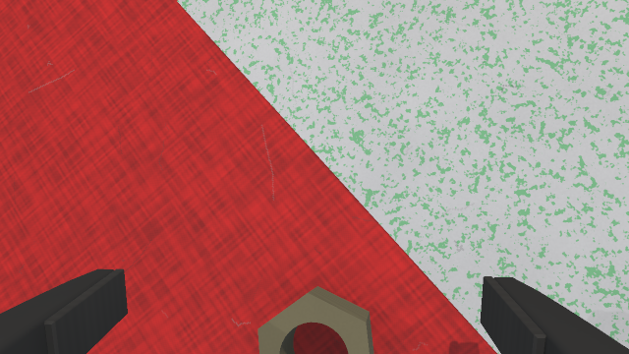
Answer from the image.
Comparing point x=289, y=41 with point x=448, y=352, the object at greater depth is point x=289, y=41.
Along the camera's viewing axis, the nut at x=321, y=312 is 11.7 cm out.
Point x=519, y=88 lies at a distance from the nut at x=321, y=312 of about 9.5 cm.
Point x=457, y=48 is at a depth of 13.7 cm.
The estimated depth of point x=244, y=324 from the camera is 13.8 cm.
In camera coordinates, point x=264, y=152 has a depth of 14.5 cm.
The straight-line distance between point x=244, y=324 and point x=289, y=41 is 10.2 cm.
